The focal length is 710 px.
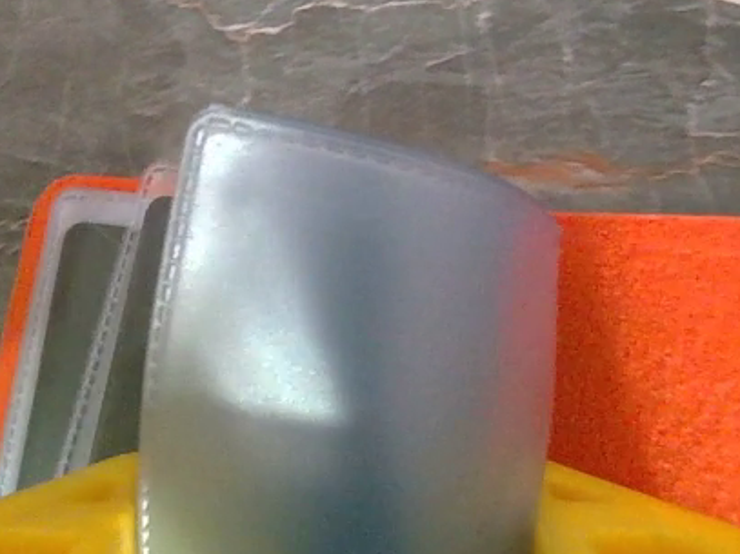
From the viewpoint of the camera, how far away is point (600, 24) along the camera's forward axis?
10.8 cm

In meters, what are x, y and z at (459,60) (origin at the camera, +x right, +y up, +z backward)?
(0.014, 0.034, -0.109)

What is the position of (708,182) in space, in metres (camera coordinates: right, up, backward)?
(0.048, 0.014, -0.103)

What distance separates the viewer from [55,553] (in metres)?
0.07

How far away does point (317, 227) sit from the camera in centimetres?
7.1

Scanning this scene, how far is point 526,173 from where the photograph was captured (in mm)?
106

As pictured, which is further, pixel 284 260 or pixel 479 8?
pixel 479 8

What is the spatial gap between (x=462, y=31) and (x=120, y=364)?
7.4cm

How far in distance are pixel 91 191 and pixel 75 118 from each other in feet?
0.04

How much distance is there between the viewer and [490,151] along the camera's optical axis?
0.352ft

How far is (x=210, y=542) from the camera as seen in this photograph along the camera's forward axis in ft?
0.24

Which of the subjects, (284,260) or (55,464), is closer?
(284,260)

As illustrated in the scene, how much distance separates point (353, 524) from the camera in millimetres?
72

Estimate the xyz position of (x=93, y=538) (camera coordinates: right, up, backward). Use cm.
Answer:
(-2.7, -2.6, -7.0)

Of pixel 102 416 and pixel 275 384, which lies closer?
pixel 275 384

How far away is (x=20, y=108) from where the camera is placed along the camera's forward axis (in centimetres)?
11.7

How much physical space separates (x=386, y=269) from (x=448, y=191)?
11mm

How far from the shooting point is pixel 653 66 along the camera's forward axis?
4.17 inches

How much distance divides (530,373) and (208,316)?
3.6 cm

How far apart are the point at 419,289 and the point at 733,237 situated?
52 mm

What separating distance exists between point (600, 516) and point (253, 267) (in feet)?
0.14
